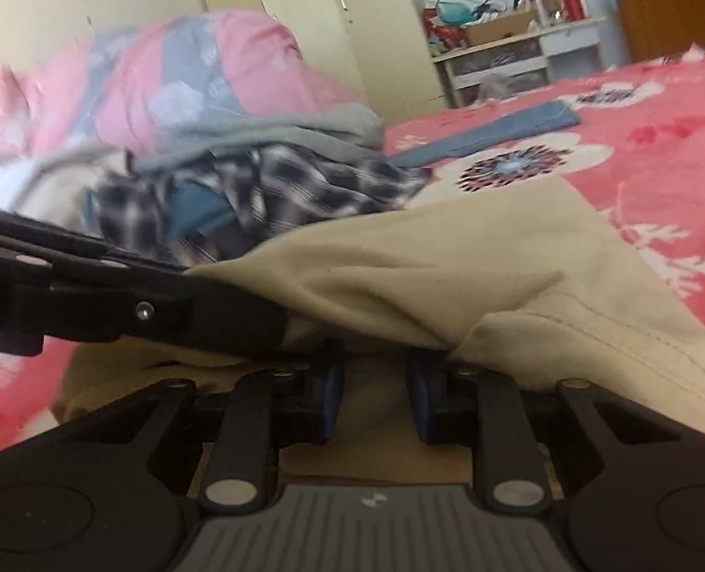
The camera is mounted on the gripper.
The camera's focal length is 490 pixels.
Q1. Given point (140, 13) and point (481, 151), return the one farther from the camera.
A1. Point (140, 13) is further.

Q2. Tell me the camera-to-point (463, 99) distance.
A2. 217 centimeters or so.

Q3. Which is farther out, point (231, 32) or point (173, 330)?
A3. Point (231, 32).

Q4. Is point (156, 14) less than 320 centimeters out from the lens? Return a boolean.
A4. true

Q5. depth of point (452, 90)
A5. I'd say 220 centimeters.

